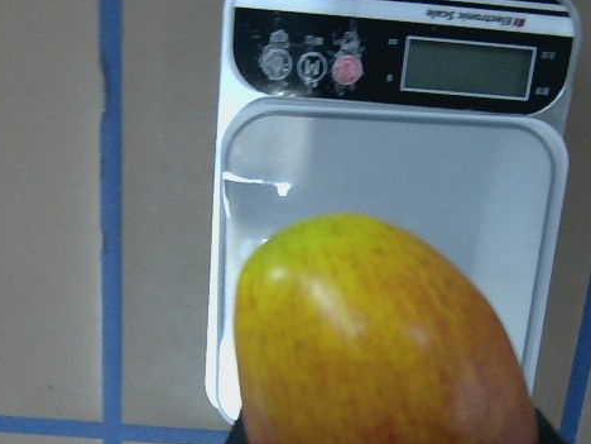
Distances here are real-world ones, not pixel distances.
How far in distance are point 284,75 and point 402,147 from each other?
2.22 inches

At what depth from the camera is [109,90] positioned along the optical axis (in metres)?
0.274

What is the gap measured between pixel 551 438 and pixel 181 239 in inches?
8.13

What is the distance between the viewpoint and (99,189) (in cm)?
28.7

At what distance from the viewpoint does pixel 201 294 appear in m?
0.299

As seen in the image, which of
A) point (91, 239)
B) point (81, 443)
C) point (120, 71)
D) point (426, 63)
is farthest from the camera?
point (81, 443)

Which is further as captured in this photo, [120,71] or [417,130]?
[120,71]

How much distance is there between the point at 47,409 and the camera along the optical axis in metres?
0.319

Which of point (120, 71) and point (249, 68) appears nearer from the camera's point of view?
point (249, 68)

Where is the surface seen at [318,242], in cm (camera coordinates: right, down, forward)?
(0.5, 0.4, 12.7)

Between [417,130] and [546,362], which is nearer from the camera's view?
[417,130]

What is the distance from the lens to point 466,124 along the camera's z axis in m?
0.242

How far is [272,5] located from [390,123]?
66 millimetres

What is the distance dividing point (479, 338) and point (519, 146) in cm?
15.0

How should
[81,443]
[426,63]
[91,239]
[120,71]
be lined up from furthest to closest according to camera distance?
[81,443] > [91,239] > [120,71] > [426,63]

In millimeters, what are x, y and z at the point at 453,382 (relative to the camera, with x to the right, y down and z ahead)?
(30, 31, 111)

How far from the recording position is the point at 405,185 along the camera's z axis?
0.815ft

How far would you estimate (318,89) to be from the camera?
0.245 meters

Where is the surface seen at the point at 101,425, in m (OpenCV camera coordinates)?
(-0.103, 0.109, 0.320)

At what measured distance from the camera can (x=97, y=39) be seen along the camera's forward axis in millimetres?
269

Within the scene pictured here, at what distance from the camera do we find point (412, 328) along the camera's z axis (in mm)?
113

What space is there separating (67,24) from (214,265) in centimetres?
12.2

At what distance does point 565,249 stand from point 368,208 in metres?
0.113
